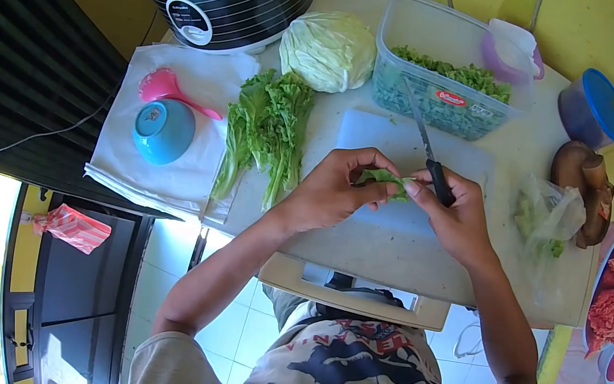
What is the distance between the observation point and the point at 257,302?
1310mm

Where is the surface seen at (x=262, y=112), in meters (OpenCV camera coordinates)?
(-0.057, -0.103, 0.368)

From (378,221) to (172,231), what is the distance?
53.84 inches

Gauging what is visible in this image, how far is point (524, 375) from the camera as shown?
0.803 ft

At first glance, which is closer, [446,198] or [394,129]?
[446,198]

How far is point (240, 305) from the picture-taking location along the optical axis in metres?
1.31

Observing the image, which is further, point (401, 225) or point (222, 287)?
point (401, 225)

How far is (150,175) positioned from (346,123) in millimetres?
297

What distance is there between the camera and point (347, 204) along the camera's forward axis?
0.29 meters

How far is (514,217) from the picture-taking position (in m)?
0.36

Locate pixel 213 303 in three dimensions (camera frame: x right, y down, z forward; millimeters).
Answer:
(-115, 135, 327)

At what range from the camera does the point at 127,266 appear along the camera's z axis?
4.064ft

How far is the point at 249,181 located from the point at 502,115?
13.79 inches

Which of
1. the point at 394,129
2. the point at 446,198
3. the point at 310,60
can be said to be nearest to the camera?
the point at 446,198

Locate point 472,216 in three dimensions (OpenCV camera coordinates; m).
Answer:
(0.174, 0.025, 0.274)

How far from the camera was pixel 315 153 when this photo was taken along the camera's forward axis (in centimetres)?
39.7

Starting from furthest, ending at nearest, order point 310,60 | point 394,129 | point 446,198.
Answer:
point 394,129 > point 310,60 > point 446,198

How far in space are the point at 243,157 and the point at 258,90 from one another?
93mm

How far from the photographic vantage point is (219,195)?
383 mm

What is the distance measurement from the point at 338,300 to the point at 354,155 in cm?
20.7

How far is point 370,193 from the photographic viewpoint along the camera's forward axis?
0.987ft

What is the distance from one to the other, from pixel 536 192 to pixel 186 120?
527 mm
